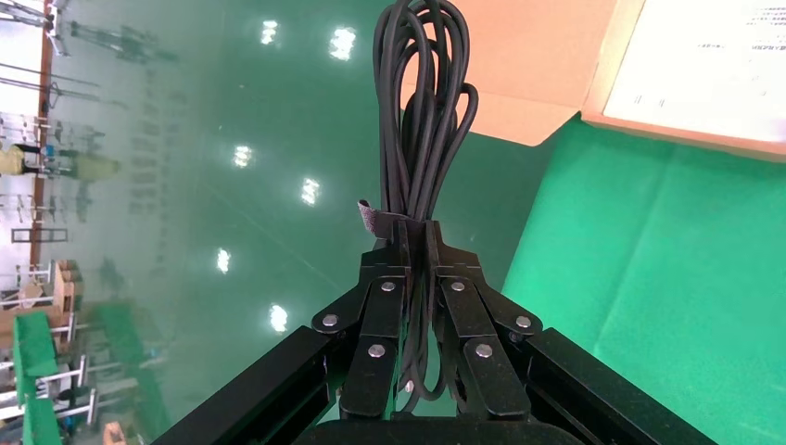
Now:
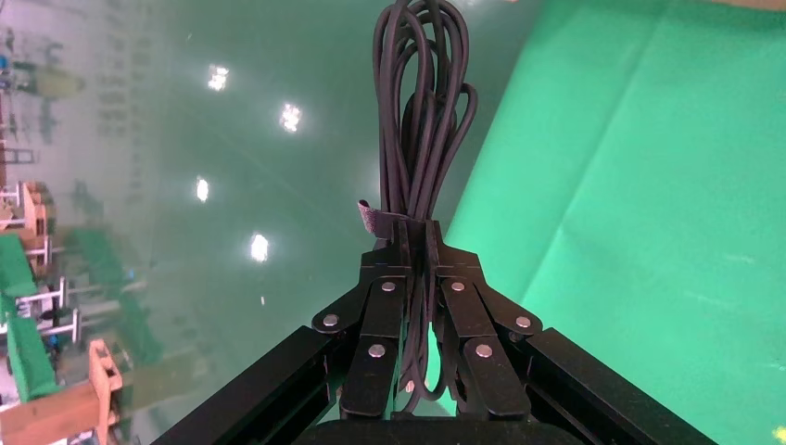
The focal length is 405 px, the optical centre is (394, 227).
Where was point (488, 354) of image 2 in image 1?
on the gripper
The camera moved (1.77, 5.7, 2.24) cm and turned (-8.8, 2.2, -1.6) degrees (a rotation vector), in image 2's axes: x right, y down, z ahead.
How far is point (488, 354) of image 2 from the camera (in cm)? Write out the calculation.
Same point in image 1: it moves with the camera, so can't triangulate
Depth ≈ 9.3 cm
